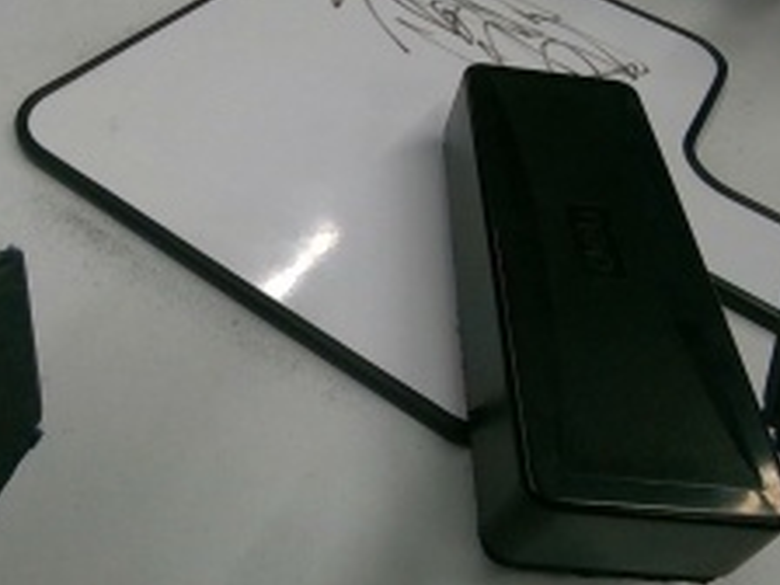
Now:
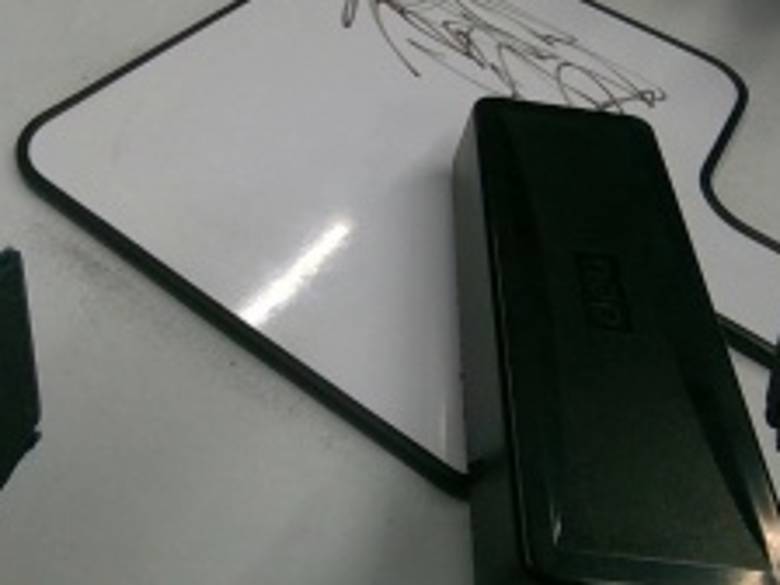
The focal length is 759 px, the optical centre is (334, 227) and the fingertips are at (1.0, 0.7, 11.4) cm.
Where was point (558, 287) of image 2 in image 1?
[551, 237]
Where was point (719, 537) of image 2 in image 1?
[713, 462]
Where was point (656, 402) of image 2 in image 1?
[648, 339]
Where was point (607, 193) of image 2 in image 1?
[596, 150]
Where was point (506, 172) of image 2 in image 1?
[498, 131]
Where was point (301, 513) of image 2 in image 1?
[307, 461]
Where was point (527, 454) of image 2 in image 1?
[527, 387]
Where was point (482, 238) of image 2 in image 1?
[476, 194]
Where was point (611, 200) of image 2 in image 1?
[600, 156]
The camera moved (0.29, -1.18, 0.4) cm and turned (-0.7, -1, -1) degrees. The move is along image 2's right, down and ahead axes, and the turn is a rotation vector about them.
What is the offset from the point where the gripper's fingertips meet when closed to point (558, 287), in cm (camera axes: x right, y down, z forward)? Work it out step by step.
Match in image 1: (551, 237)
Lens distortion: small
Corrected for the turn = (551, 237) rotated by (0.7, 1, 1) degrees = (565, 232)
Shift in y = 232 - 287 = -55 px
Pixels from centre = 232 - 227 = 5 px
Depth = (focal length * move down - pixels from centre * move ahead) / shift = (759 * (-1.18) - 5 * 0.4) / (-55) = (-895.62 - 2) / (-55) = -897.62 / (-55) = 16.3 cm
Right of the camera = (x - centre x) * depth / focal length = (558 - 334) * 16.3 / 759 = 4.8 cm
Down from the camera = (y - centre y) * depth / focal length = (287 - 227) * 16.3 / 759 = 1.3 cm
From the fingertips = (right, down, depth) - fingertips = (4.8, 1.3, 16.3) - (1.0, 0.7, 11.4) = (3.8, 0.6, 4.9) cm
Would the fingertips close on that exact spot? no
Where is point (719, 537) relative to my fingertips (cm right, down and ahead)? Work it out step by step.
Match in image 1: (713, 462)
Lens distortion: small
Corrected for the turn = (713, 462) rotated by (0.7, 1, 1) degrees = (724, 461)
Shift in y = 461 - 537 = -76 px
Pixels from centre = 461 - 227 = 234 px
Depth = (focal length * move down - pixels from centre * move ahead) / shift = (759 * (-1.18) - 234 * 0.4) / (-76) = (-895.62 - 93.6) / (-76) = -989.22 / (-76) = 13.0 cm
Right of the camera = (x - centre x) * depth / focal length = (719 - 334) * 13.0 / 759 = 6.6 cm
Down from the camera = (y - centre y) * depth / focal length = (537 - 227) * 13.0 / 759 = 5.3 cm
From the fingertips = (right, down, depth) - fingertips = (6.6, 5.3, 13.0) - (1.0, 0.7, 11.4) = (5.6, 4.6, 1.6) cm
Would the fingertips close on that exact spot? no
